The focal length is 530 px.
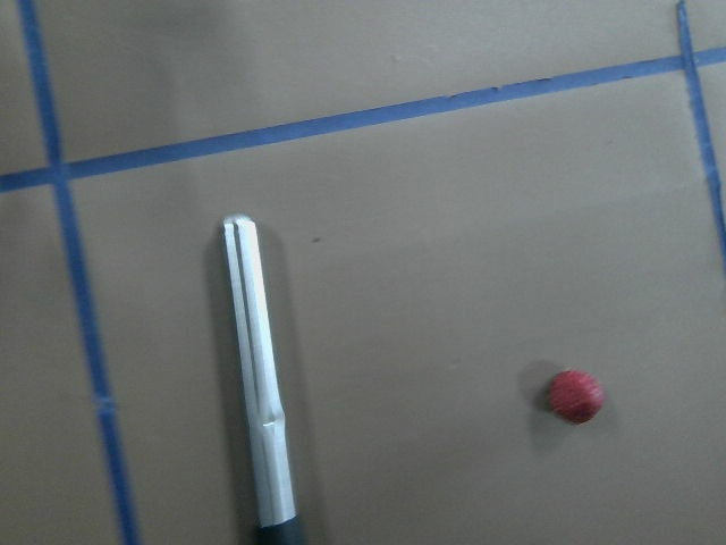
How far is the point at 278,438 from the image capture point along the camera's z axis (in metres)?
0.300

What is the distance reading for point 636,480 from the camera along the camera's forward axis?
0.339 metres

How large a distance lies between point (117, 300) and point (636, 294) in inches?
12.62

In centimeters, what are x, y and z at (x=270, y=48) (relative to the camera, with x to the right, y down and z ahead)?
(-5.6, -13.6, 31.6)

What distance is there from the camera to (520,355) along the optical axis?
33.1 cm

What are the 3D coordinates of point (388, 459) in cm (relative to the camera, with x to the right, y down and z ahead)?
(1.5, 11.1, 32.0)

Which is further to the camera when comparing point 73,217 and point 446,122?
point 446,122

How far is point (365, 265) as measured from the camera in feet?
1.052

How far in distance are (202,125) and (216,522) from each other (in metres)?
0.232

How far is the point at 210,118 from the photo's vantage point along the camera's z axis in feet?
1.021

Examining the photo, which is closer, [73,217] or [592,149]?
[73,217]

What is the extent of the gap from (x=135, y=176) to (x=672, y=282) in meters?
0.341

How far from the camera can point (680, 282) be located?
1.132ft

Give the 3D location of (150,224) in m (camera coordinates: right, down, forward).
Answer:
(-0.124, -0.030, 0.306)

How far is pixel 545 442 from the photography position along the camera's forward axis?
33.2 centimetres

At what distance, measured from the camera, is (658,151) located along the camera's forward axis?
0.345m

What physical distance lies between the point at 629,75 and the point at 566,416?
22.2 cm

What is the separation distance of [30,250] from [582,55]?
356 millimetres

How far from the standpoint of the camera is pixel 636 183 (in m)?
0.343

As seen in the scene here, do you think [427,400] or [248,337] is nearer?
[248,337]

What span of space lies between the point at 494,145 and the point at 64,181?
25.6 centimetres
